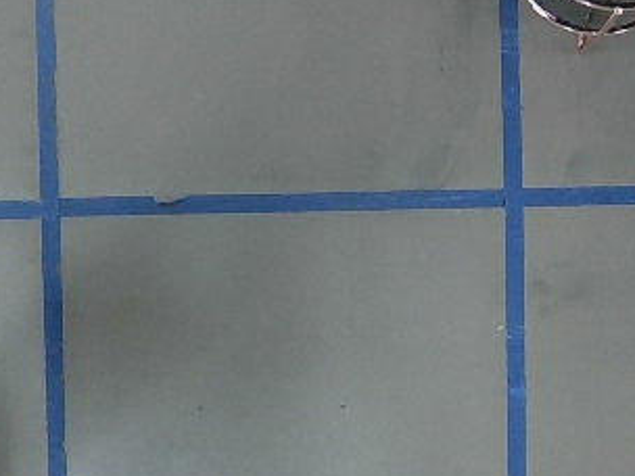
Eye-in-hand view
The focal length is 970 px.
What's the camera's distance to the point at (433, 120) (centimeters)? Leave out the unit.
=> 50.8
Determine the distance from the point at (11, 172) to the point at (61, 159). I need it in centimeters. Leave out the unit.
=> 2.7
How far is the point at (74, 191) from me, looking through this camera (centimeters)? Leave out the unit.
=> 53.5
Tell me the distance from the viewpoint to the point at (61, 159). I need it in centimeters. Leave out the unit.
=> 53.6
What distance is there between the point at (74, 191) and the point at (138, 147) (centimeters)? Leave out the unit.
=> 4.1
